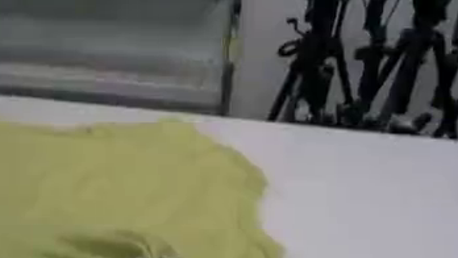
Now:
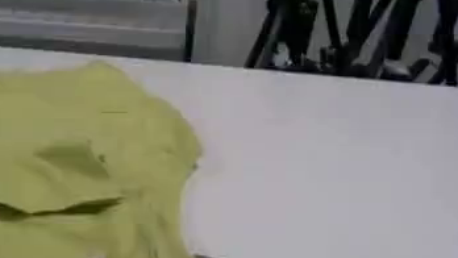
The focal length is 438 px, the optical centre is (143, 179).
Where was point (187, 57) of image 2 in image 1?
[223, 111]
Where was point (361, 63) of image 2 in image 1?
[371, 116]
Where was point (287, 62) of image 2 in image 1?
[308, 115]
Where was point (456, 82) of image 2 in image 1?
[456, 135]
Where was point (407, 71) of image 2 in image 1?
[412, 124]
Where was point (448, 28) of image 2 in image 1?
[446, 88]
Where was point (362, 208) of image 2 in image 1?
[383, 221]
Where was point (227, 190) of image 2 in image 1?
[290, 208]
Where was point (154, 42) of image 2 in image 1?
[195, 98]
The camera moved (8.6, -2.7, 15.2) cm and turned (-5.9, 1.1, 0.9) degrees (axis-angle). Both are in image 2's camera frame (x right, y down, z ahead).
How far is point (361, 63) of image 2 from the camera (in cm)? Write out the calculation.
Match in image 1: (371, 116)
Lens distortion: small
With the camera's turn undone = (371, 116) rotated by (5.9, -1.1, -0.9) degrees = (364, 66)
Disparity in x = 364 - 361 = 3 px, too small to triangulate
Depth: about 105.9 cm
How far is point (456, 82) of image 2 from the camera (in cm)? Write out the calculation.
Match in image 1: (456, 135)
Lens distortion: small
With the camera's turn undone = (456, 135) rotated by (5.9, -1.1, -0.9) degrees = (447, 85)
Disparity in x = 447 - 456 = -9 px, too small to triangulate
Depth: about 109.7 cm
